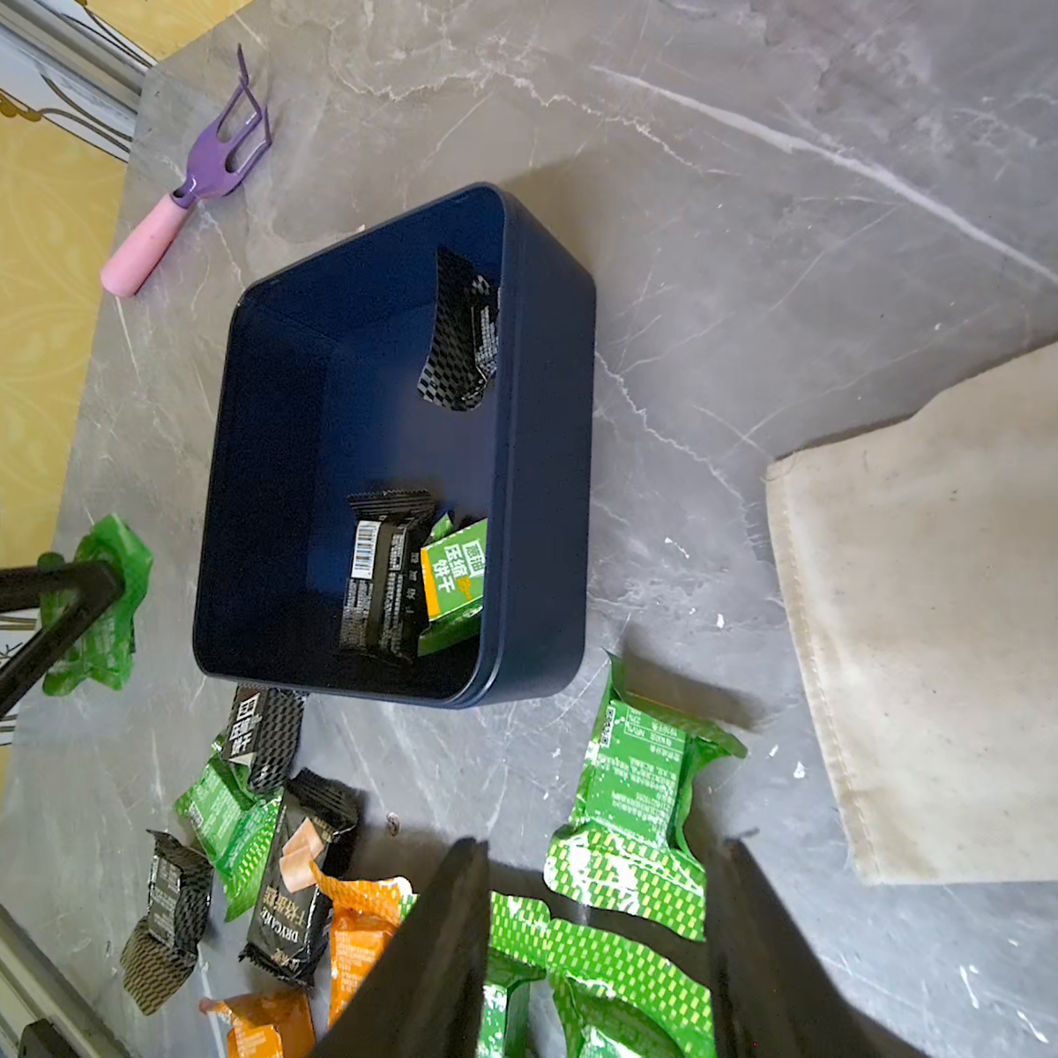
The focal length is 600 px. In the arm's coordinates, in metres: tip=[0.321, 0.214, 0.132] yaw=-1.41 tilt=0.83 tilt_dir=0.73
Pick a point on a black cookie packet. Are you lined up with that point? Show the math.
Black cookie packet: pixel (318, 802)
Where the gripper would land if it went straight down: (779, 764)
Offset right in the picture ~ -0.225 m
Offset up in the picture ~ -0.033 m
Picture right, in the arm's axes = (cos(yaw), sin(yaw)) = (cos(-1.41), sin(-1.41)) = (0.160, -0.987)
Picture up, in the arm's axes = (-sin(yaw), cos(yaw)) = (0.987, 0.160)
Move = offset right * picture right + offset up * picture up = -0.225 * (0.160, -0.987) + (-0.033) * (0.987, 0.160) = (-0.069, 0.217) m
Goal = tip + move = (0.321, 0.214) + (-0.069, 0.217) = (0.252, 0.431) m
Distance to move = sqrt((-0.069)**2 + 0.217**2) = 0.228 m
Lined up (within 0.02 m)? 0.228 >= 0.02, so no
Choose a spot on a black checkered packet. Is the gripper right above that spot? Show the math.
Black checkered packet: pixel (459, 368)
Where the gripper would land if it went straight down: (779, 764)
Offset right in the picture ~ -0.123 m
Offset up in the picture ~ 0.152 m
Picture right, in the arm's axes = (cos(yaw), sin(yaw)) = (cos(-1.41), sin(-1.41)) = (0.160, -0.987)
Picture up, in the arm's axes = (-sin(yaw), cos(yaw)) = (0.987, 0.160)
Move = offset right * picture right + offset up * picture up = -0.123 * (0.160, -0.987) + 0.152 * (0.987, 0.160) = (0.130, 0.146) m
Goal = tip + move = (0.321, 0.214) + (0.130, 0.146) = (0.451, 0.360) m
Distance to move = sqrt(0.130**2 + 0.146**2) = 0.195 m
Lined up (within 0.02 m)? 0.195 >= 0.02, so no
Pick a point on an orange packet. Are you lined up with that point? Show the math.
Orange packet: pixel (283, 1019)
Where the gripper would land if it went straight down: (779, 764)
Offset right in the picture ~ -0.237 m
Offset up in the picture ~ -0.126 m
Picture right, in the arm's axes = (cos(yaw), sin(yaw)) = (cos(-1.41), sin(-1.41)) = (0.160, -0.987)
Picture up, in the arm's axes = (-sin(yaw), cos(yaw)) = (0.987, 0.160)
Move = offset right * picture right + offset up * picture up = -0.237 * (0.160, -0.987) + (-0.126) * (0.987, 0.160) = (-0.162, 0.214) m
Goal = tip + move = (0.321, 0.214) + (-0.162, 0.214) = (0.159, 0.428) m
Distance to move = sqrt((-0.162)**2 + 0.214**2) = 0.268 m
Lined up (within 0.02 m)? 0.268 >= 0.02, so no
